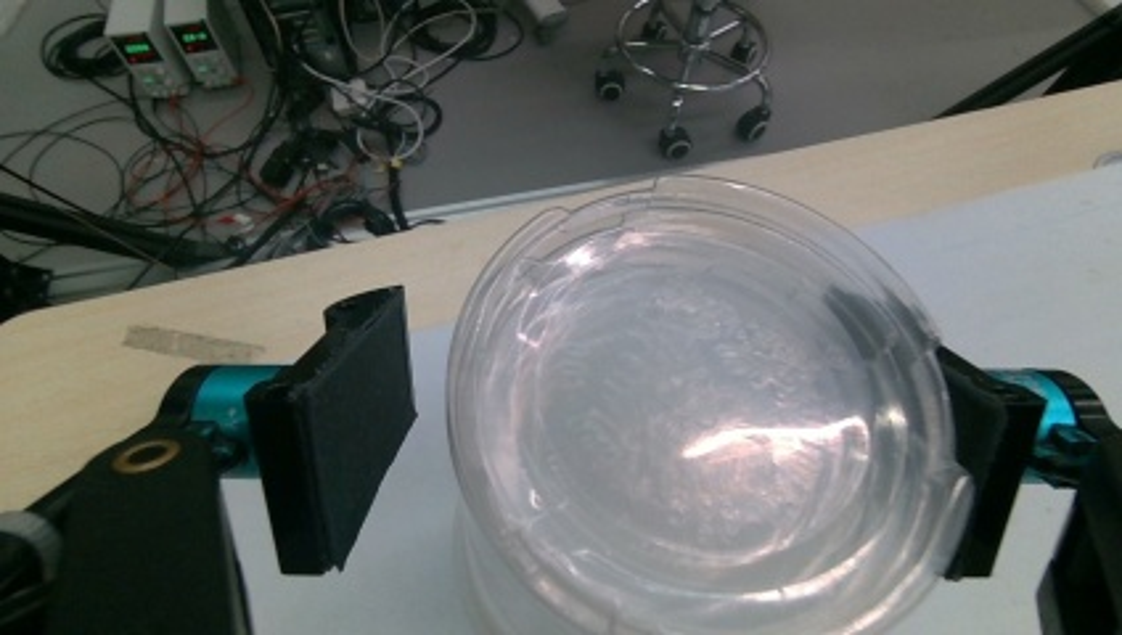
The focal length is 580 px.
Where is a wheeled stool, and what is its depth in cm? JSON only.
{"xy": [702, 54], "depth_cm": 118.3}
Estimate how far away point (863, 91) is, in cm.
135.7
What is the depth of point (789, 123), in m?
1.287
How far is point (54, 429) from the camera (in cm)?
25.0
